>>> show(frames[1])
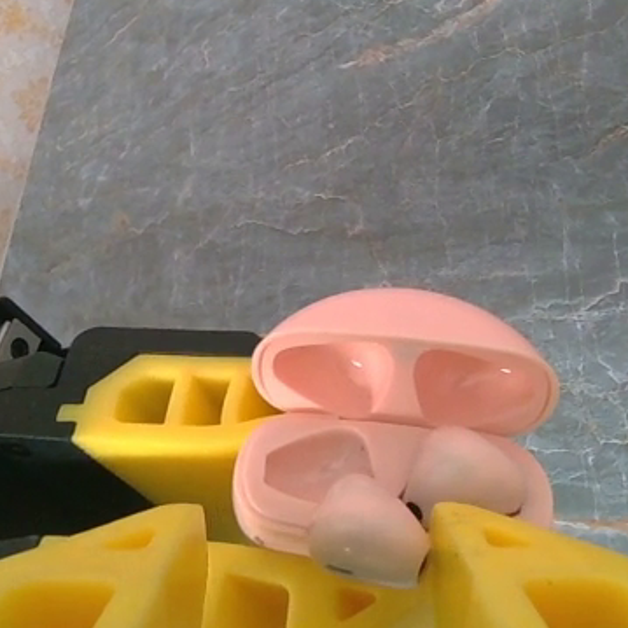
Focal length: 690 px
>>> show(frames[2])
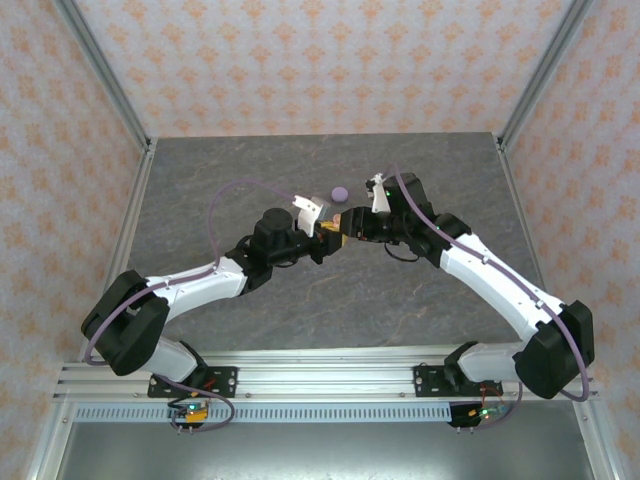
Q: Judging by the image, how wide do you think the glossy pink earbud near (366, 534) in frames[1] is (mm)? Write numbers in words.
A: sixteen millimetres
